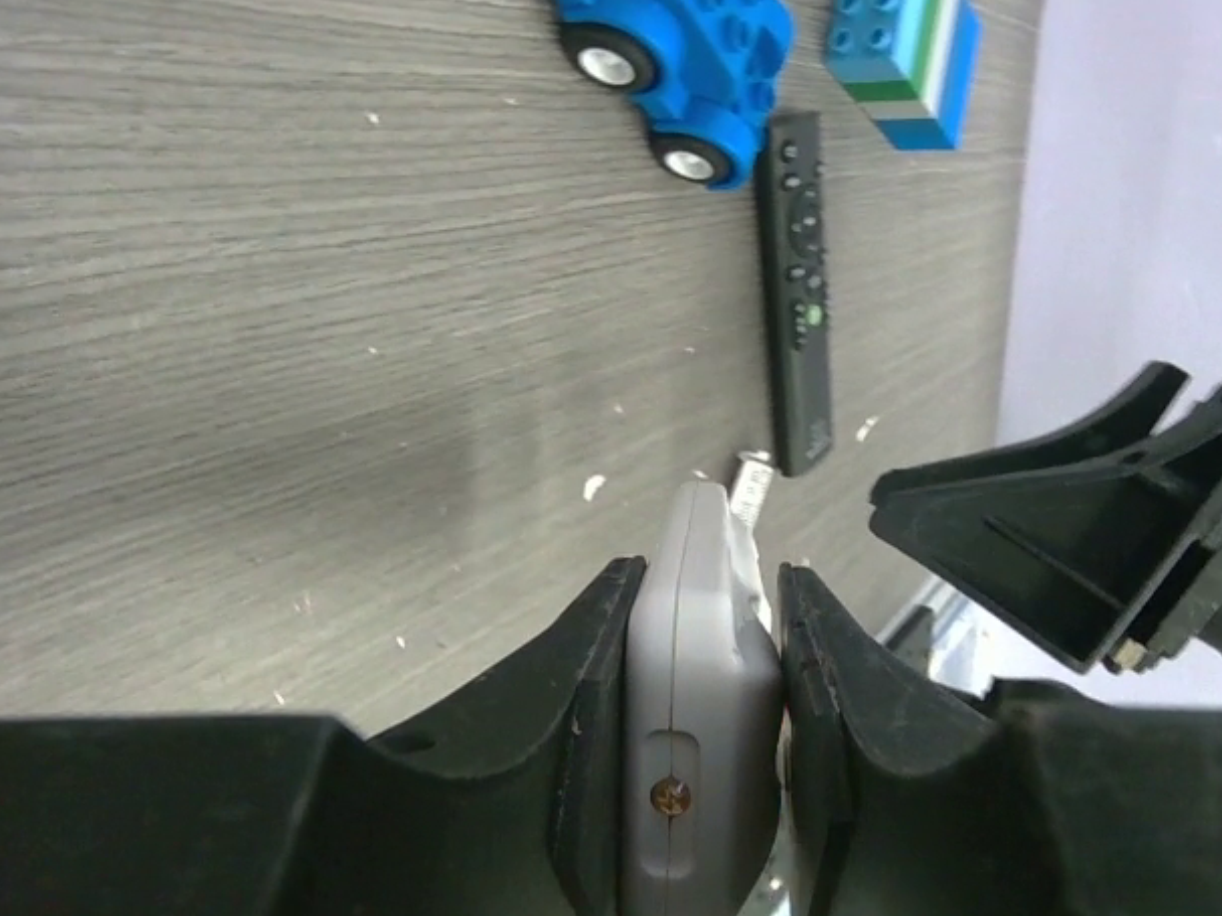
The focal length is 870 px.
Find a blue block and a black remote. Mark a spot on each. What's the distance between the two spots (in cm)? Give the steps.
Blue block: pixel (912, 133), depth ≈ 42.7 cm
Black remote: pixel (788, 168), depth ≈ 33.6 cm
Difference across the image ≈ 8.4 cm
Depth difference = 42.7 - 33.6 = 9.1 cm
Total distance = √(difference across the image² + depth difference²) = √(8.4² + 9.1²) = 12.4 cm
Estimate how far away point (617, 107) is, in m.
0.27
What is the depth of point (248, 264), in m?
0.18
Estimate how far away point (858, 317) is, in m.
0.45
